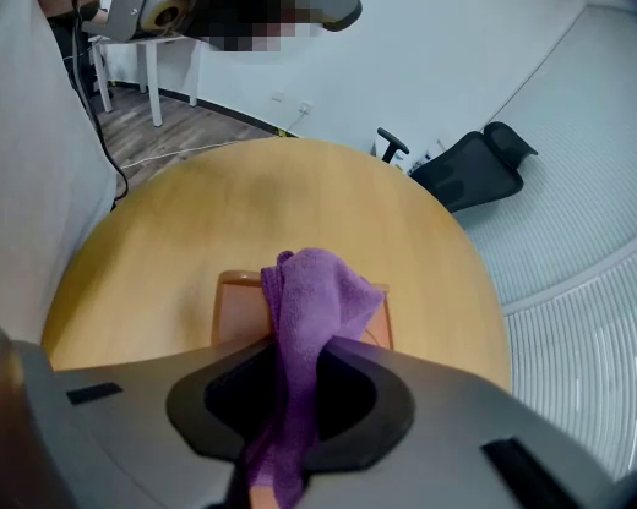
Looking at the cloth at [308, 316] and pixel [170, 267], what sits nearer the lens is the cloth at [308, 316].
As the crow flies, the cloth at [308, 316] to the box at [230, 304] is 5.9 cm.
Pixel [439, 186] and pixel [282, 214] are 107.6 cm apart.
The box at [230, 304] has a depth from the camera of 11.3 cm.
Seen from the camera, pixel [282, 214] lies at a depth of 25.2 cm.
